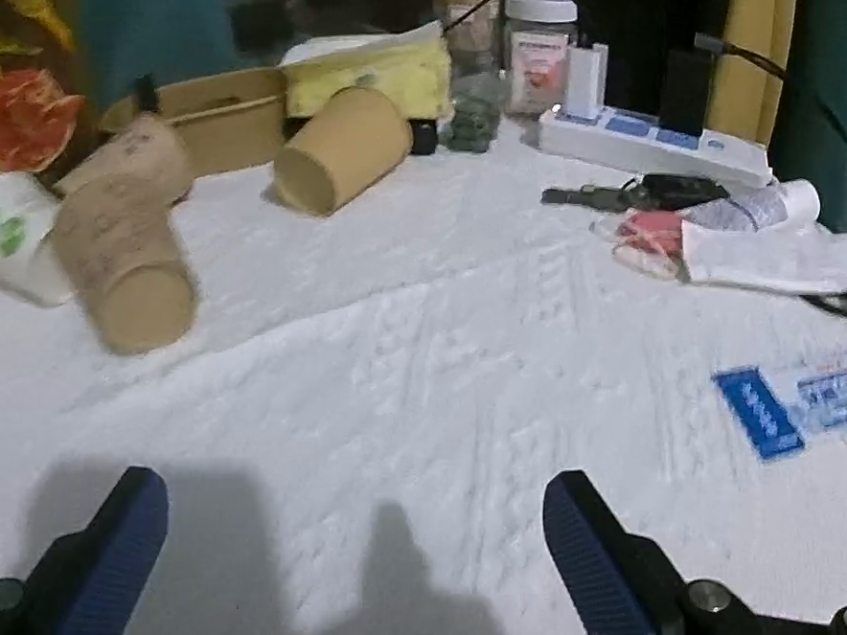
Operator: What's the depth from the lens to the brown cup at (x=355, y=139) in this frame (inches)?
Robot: approx. 15 inches
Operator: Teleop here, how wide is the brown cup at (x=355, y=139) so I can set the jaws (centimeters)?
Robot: approx. 6 centimeters
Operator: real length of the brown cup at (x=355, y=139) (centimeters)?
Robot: approx. 10 centimeters
